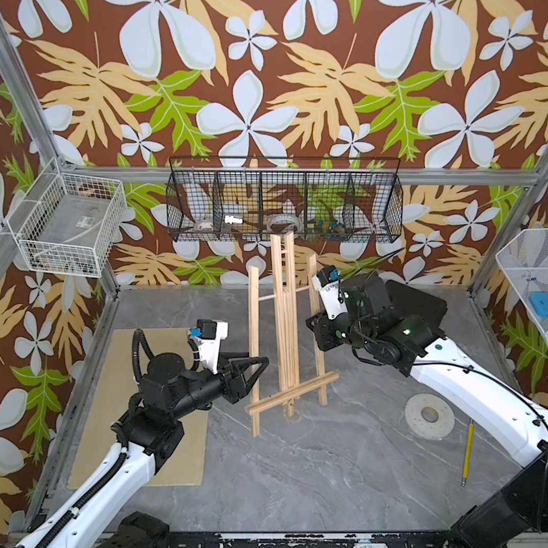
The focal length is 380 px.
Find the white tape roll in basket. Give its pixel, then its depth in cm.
(284, 222), 100.0 cm
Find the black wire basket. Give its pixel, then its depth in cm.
(218, 198), 98.3 cm
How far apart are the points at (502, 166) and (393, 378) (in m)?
0.600
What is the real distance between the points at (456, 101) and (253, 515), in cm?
99.9
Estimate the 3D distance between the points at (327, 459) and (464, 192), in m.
0.777
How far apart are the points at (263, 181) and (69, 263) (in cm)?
48.8
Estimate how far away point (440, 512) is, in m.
0.817
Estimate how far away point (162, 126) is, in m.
0.872
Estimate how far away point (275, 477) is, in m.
0.860
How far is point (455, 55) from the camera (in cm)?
76.3
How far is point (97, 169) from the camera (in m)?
0.949
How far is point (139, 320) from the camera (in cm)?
115.2
